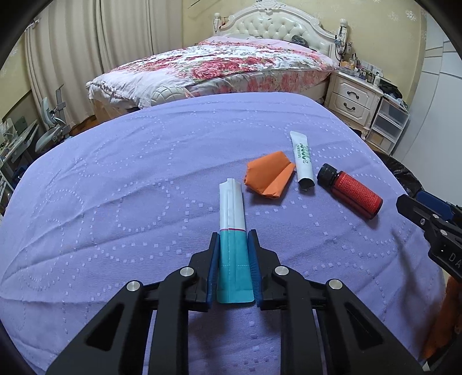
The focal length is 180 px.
gripper aperture needed for the orange folded paper near (267,176)? Answer in m. Round it. Digits only.
0.04
Between the teal-and-white folded packet near (232,219) and the floral bed near (219,66), which is further from where the shot was taken?
floral bed
Tell me the distance from the camera to the orange folded paper near (267,176). Answer in m. Round it. Digits only.
0.15
How far away from the viewer does the black cap near (327,175) sit? Answer in m. Round it. Digits only.
0.15
